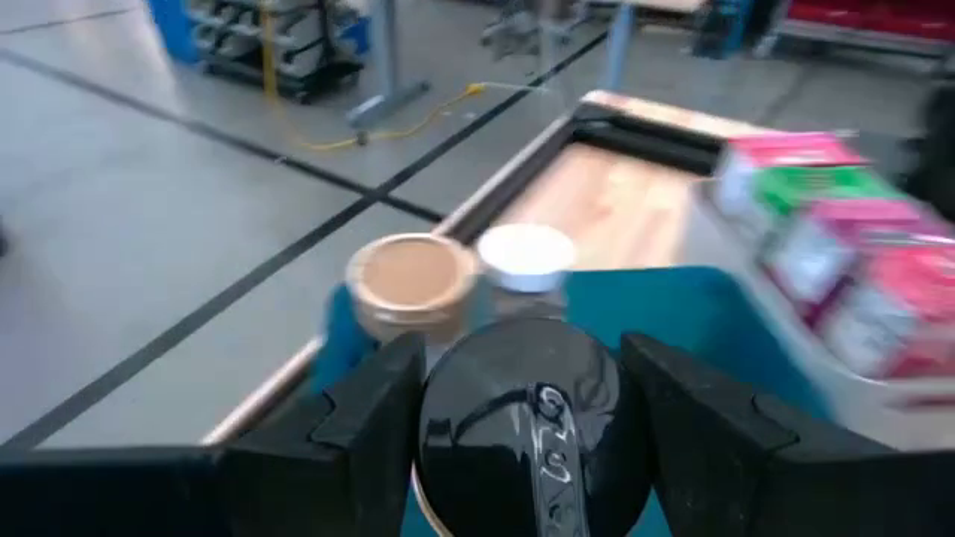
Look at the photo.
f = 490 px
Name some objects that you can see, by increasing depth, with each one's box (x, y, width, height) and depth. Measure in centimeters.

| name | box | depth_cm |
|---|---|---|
| pink box | [821, 240, 134, 139] | 22.7 |
| jar with tan lid | [346, 233, 130, 122] | 22.8 |
| jar with white lid | [478, 224, 98, 95] | 24.7 |
| pink box | [760, 198, 183, 130] | 25.7 |
| white plastic bin | [677, 182, 278, 268] | 26.0 |
| green box | [746, 167, 155, 78] | 28.8 |
| pink box | [715, 133, 153, 83] | 32.3 |
| teal plastic bin | [316, 267, 512, 270] | 33.0 |
| yellow cable | [260, 0, 226, 152] | 271.7 |

